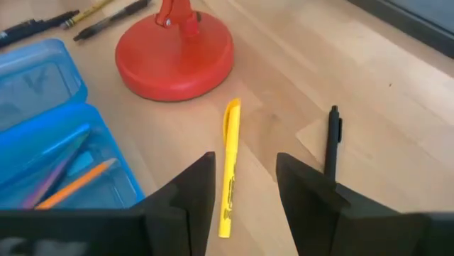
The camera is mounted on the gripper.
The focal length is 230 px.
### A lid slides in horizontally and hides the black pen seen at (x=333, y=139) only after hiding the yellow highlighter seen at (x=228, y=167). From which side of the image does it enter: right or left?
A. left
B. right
A

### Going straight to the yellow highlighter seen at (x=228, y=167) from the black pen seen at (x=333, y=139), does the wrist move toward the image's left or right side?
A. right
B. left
B

